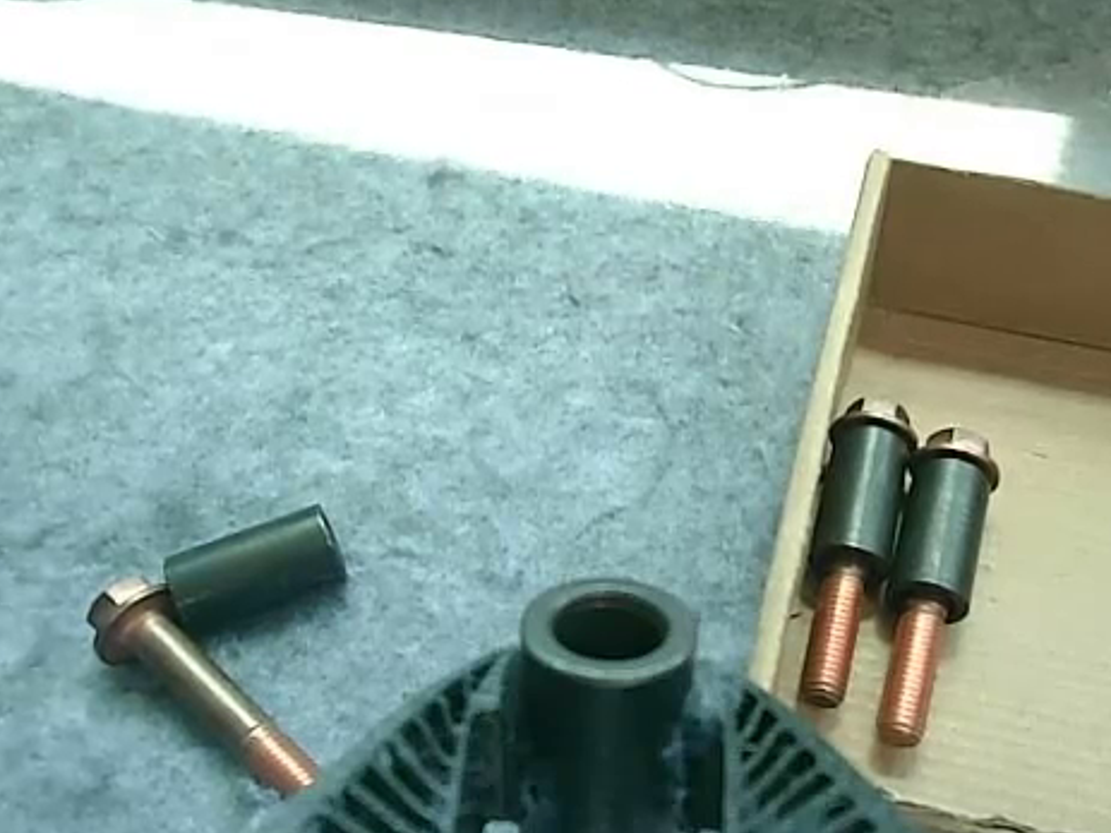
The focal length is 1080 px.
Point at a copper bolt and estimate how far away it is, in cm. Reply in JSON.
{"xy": [130, 615], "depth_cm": 22.3}
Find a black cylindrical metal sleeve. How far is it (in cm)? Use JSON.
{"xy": [577, 776], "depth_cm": 11.3}
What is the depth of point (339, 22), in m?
0.368
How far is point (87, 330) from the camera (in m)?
0.285
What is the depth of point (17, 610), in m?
0.238
